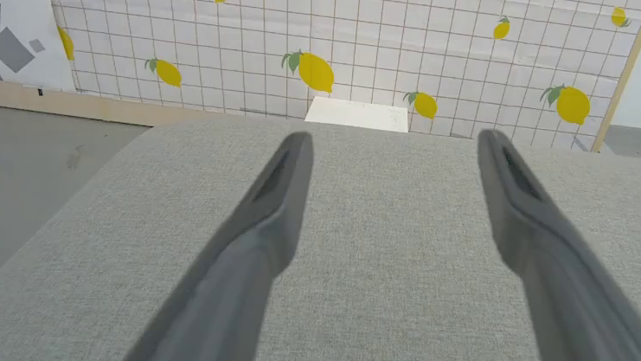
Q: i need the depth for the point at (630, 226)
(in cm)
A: 31.2cm.
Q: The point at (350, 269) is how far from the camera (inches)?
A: 10.9in.
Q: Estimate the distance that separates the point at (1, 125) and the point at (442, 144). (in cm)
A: 102.7cm.
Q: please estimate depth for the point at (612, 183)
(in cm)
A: 36.1cm.
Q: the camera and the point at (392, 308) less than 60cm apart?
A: Yep.
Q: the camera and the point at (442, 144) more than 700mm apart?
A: Nope.
